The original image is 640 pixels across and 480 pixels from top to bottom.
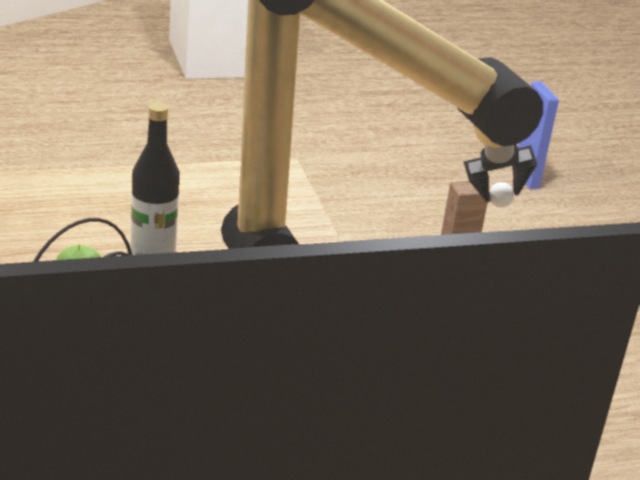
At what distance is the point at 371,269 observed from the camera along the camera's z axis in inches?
45.13

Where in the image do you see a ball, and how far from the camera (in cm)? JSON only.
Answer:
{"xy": [501, 195], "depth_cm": 208.0}

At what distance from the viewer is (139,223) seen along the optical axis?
1966 millimetres

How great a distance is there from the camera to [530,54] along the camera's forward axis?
5000mm

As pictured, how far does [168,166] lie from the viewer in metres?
1.927

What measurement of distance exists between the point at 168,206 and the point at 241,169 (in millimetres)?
155

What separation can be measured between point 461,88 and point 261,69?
0.292 metres

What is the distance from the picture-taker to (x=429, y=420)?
4.175 feet

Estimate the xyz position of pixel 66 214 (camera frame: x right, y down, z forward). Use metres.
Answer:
(-0.445, -0.045, 2.173)

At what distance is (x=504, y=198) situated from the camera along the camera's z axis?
6.827ft

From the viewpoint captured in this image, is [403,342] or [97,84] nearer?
[403,342]

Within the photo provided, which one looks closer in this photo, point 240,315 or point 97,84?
point 240,315

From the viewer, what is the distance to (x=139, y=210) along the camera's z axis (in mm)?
1954

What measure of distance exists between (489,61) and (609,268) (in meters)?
0.701

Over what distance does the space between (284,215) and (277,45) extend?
292 mm

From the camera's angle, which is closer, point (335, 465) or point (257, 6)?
point (335, 465)

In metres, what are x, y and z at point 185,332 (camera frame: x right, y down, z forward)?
(-0.122, 0.084, 1.126)

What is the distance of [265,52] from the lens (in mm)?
1741
